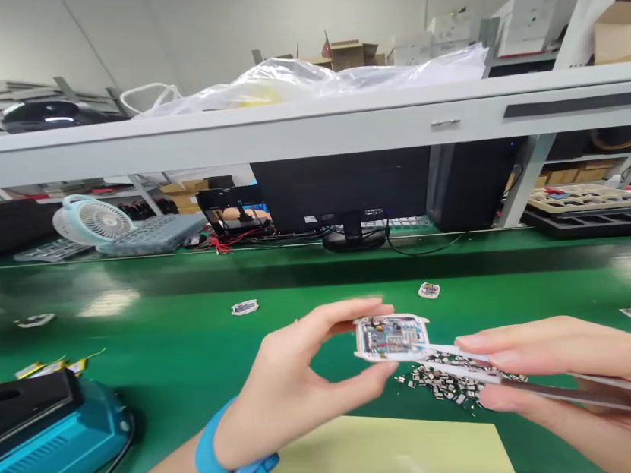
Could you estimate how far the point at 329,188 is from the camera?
65.4 cm

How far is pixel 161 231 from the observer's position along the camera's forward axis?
0.958m

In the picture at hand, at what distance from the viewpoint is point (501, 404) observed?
7.5cm

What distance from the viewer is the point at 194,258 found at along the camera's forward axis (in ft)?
2.933

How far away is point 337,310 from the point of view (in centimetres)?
13.2

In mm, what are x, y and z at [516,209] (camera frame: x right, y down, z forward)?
(571, -100, 617)

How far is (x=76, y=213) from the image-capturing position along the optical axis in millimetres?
864

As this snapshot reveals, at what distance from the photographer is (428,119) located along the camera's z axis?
0.207m

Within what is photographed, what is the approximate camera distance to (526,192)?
0.578m

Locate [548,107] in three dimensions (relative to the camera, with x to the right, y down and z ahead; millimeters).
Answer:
(197, -144, 191)

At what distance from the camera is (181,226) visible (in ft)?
3.189
